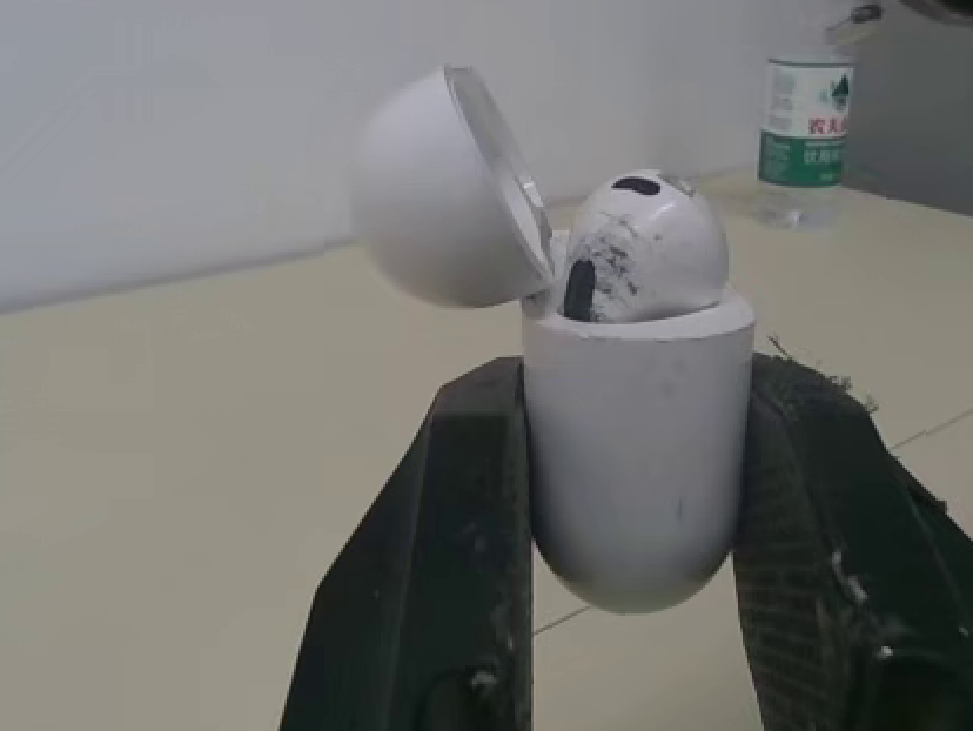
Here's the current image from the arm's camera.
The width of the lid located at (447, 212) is 1.5 centimeters.
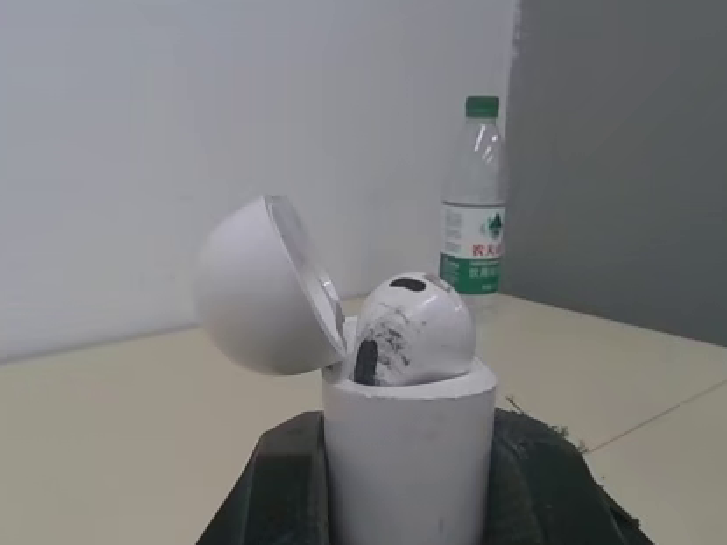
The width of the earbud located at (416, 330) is 1.4 centimeters.
